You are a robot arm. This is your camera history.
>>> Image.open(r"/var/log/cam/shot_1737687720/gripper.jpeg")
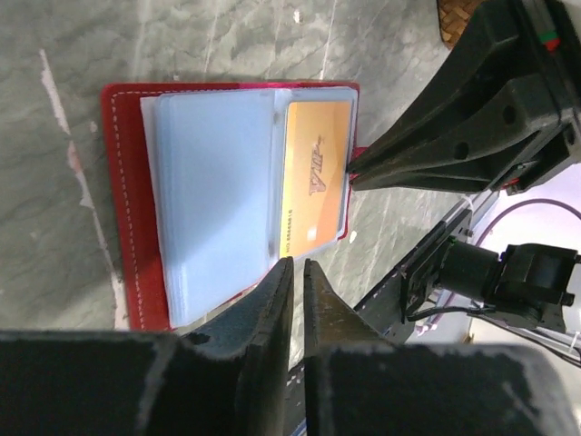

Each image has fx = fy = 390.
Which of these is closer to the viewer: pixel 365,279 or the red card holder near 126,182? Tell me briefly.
I'd say the red card holder near 126,182.

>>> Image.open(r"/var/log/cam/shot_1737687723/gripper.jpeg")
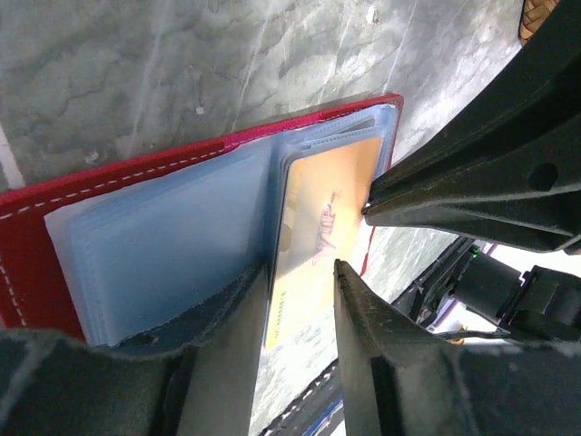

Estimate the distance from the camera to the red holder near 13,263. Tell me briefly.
About 84 millimeters.

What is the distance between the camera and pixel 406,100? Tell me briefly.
About 183 millimeters from the camera.

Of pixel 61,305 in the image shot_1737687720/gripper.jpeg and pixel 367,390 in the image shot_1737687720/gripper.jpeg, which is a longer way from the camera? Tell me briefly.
I'd go with pixel 61,305 in the image shot_1737687720/gripper.jpeg.

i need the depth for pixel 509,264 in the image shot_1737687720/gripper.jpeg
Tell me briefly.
I'd say 409 millimeters.

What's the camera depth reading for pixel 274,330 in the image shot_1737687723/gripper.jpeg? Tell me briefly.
163 millimeters or so.

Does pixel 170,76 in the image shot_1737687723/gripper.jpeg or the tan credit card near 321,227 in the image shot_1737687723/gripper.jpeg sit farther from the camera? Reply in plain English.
The tan credit card near 321,227 in the image shot_1737687723/gripper.jpeg, I'd say.

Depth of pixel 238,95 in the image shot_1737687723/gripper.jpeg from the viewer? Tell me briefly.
I'd estimate 110 millimeters.

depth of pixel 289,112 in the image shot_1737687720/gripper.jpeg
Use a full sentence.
The camera is 190 millimeters from pixel 289,112 in the image shot_1737687720/gripper.jpeg.

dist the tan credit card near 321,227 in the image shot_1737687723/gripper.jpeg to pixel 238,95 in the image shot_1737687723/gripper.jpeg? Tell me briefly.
Straight line: 63 millimeters.

